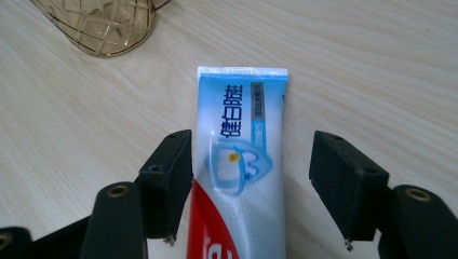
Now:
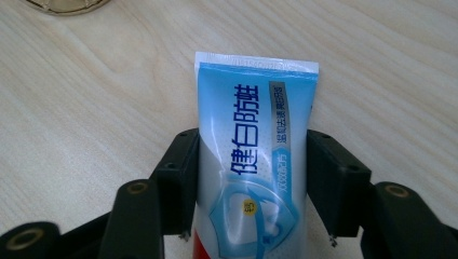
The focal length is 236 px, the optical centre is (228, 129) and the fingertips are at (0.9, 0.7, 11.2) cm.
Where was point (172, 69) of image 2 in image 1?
[180, 83]
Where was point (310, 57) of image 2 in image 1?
[281, 67]
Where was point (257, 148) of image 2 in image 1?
[240, 120]
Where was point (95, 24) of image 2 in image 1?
[128, 60]
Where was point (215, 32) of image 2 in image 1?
[211, 58]
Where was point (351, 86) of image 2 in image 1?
[315, 84]
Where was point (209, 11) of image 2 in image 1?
[207, 45]
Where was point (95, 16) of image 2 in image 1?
[129, 55]
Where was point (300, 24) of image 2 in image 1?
[273, 47]
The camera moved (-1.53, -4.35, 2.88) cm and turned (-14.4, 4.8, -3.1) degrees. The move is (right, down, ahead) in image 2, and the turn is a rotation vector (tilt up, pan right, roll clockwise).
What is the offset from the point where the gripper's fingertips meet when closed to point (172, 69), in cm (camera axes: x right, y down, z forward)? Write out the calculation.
Match in image 1: (180, 83)
Lens distortion: small
With the camera's turn undone = (180, 83) rotated by (14.4, -4.8, 3.1) degrees = (158, 11)
Disparity in y = 11 − 69 = -58 px
Pixels from centre = 11 − 129 = -118 px
Depth = (focal length × move down − pixels from centre × move ahead) / disparity = (236 × (-4.35) − (-118) × 2.88) / (-58) = (-1026.6 − (-339.84)) / (-58) = -686.76 / (-58) = 11.8 cm
Right of the camera = (x − centre x) × depth / focal length = (172 − 228) × 11.8 / 236 = -2.8 cm
Down from the camera = (y − centre y) × depth / focal length = (69 − 129) × 11.8 / 236 = -3.0 cm
From the fingertips = (right, down, depth) − fingertips = (-2.8, -3.0, 11.8) − (0.9, 0.7, 11.2) = (-3.7, -3.7, 0.6) cm
Between the fingers? no
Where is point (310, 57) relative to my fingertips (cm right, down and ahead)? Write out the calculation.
Match in image 1: (281, 67)
Lens distortion: small
With the camera's turn undone = (281, 67) rotated by (14.4, -4.8, 3.1) degrees = (270, 2)
Disparity in y = 2 − 57 = -55 px
Pixels from centre = 2 − 129 = -127 px
Depth = (focal length × move down − pixels from centre × move ahead) / disparity = (236 × (-4.35) − (-127) × 2.88) / (-55) = (-1026.6 − (-365.76)) / (-55) = -660.84 / (-55) = 12.0 cm
Right of the camera = (x − centre x) × depth / focal length = (310 − 228) × 12.0 / 236 = 4.2 cm
Down from the camera = (y − centre y) × depth / focal length = (57 − 129) × 12.0 / 236 = -3.7 cm
From the fingertips = (right, down, depth) − fingertips = (4.2, -3.7, 12.0) − (0.9, 0.7, 11.2) = (3.3, -4.4, 0.8) cm
Between the fingers? no
